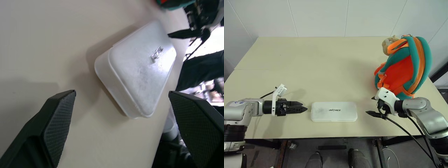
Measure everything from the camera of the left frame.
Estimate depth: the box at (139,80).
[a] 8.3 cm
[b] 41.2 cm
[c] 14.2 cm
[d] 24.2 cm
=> c
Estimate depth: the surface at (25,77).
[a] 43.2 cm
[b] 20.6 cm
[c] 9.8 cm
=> c
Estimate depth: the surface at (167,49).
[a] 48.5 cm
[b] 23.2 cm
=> b
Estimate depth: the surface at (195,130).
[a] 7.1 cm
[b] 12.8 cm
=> a
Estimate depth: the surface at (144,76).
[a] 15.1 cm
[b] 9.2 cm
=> a
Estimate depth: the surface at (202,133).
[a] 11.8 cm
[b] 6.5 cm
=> b
